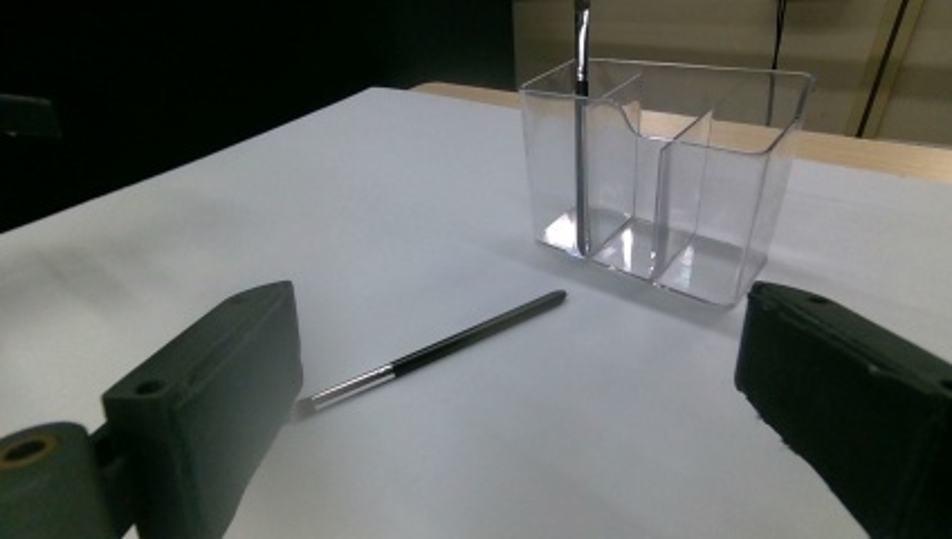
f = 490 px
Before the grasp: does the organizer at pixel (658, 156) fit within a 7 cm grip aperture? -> no
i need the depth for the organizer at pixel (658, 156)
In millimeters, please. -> 225 mm
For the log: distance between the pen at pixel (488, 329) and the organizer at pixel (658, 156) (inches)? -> 4.7 in
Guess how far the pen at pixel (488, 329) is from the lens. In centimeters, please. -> 25.6 cm
